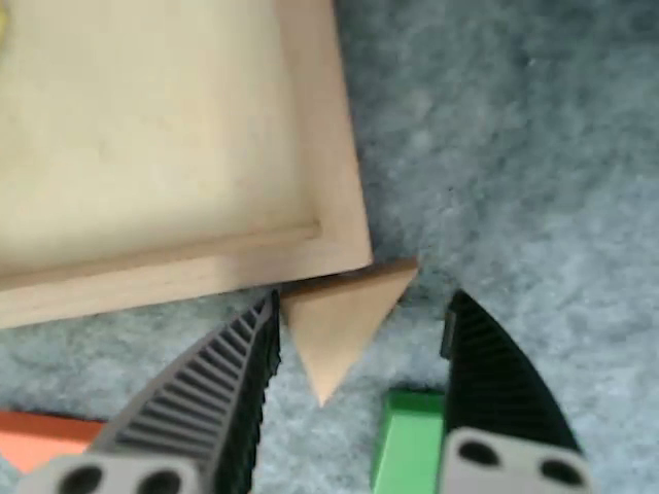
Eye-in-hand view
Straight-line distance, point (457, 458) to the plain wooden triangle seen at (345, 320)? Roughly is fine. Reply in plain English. A string stretched from point (457, 458) to the plain wooden triangle seen at (345, 320) would measure 6 centimetres.
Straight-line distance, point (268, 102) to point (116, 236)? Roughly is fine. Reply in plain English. A string stretched from point (268, 102) to point (116, 236) would measure 6 centimetres.
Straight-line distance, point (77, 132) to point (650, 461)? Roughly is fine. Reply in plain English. A string stretched from point (77, 132) to point (650, 461) would measure 20 centimetres.
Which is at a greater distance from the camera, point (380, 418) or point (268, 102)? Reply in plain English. Comparing point (268, 102) and point (380, 418), the more distant object is point (380, 418).
